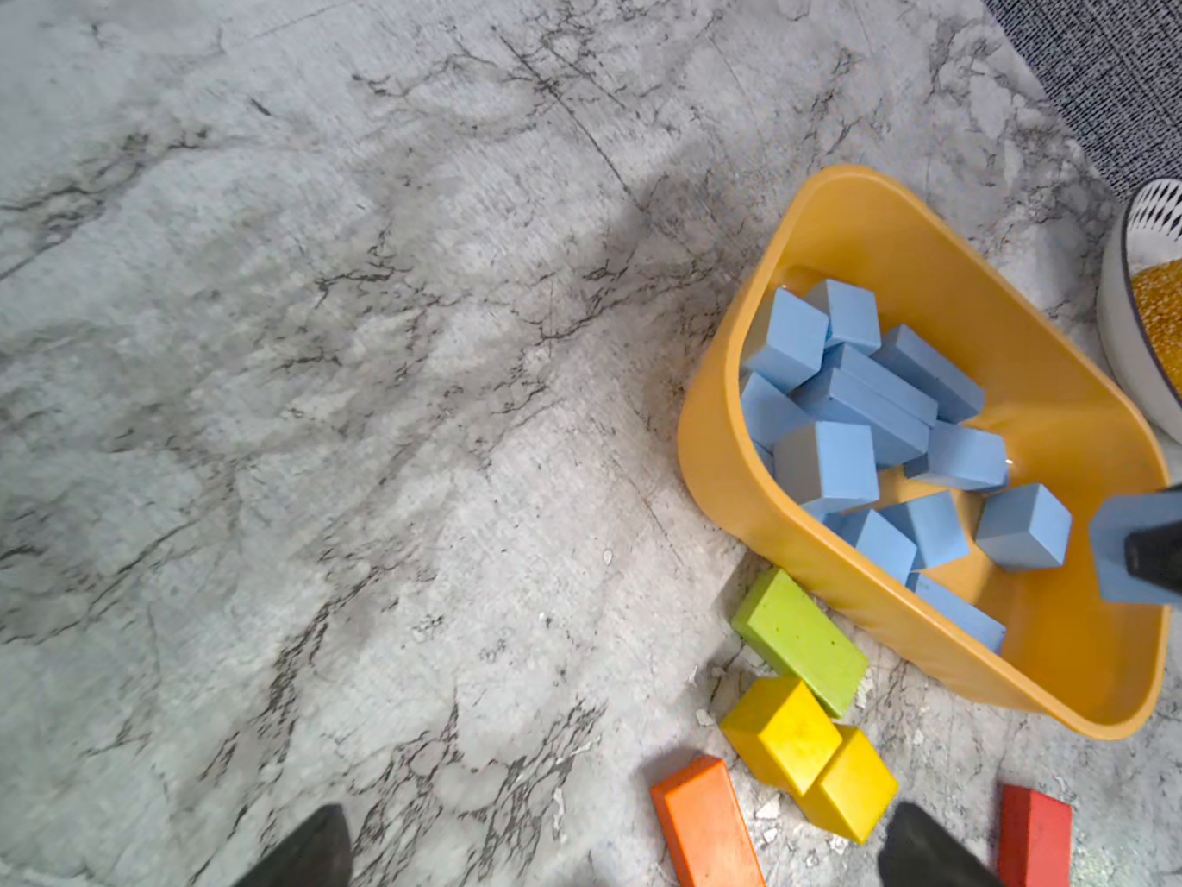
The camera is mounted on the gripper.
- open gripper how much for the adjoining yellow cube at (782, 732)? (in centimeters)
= 3.5
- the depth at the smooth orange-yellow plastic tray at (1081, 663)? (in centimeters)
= 26.7
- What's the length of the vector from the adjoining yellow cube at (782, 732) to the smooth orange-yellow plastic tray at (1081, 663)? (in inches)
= 6.4
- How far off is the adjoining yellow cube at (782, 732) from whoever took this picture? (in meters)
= 0.216
